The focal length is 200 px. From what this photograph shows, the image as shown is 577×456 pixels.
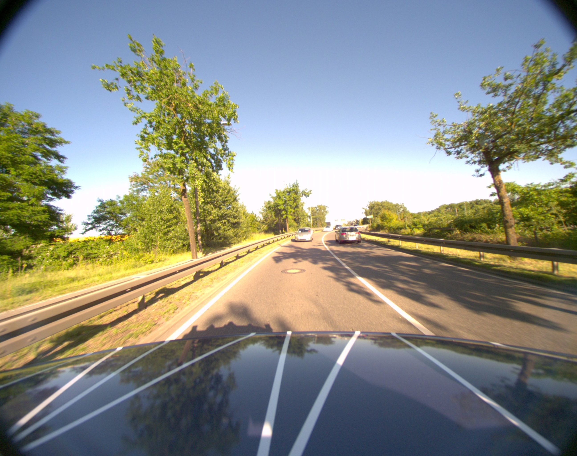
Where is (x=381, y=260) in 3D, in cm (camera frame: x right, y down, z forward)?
(429, 142, 946)

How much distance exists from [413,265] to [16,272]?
18.2 metres

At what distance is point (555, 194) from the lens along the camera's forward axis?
31.7ft

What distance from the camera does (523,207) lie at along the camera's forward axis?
1073 centimetres

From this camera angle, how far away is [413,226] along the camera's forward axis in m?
20.4

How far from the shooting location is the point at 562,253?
303 inches

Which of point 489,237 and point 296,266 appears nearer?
point 296,266

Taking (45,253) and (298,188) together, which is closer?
(45,253)

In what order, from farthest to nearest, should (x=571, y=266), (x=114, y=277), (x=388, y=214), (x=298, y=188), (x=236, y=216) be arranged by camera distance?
(x=298, y=188) → (x=388, y=214) → (x=236, y=216) → (x=114, y=277) → (x=571, y=266)

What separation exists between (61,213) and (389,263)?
21649mm

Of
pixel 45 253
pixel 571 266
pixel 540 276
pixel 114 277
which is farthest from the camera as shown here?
pixel 45 253

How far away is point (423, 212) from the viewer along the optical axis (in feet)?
66.6

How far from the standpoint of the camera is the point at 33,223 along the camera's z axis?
10.6 m

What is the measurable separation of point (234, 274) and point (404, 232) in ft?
63.5

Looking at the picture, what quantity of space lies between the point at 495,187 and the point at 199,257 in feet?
48.1

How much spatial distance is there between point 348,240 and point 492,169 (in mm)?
8967

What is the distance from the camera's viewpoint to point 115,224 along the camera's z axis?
1909 centimetres

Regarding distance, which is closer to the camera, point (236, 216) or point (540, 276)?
point (540, 276)

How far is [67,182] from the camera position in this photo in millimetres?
13385

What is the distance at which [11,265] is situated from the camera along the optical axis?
9278 mm

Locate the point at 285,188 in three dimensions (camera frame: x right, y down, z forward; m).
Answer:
(-0.66, -6.26, 30.64)

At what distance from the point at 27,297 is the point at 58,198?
34.9 feet

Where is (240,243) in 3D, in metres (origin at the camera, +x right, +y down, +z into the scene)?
(-5.72, 1.58, 23.45)
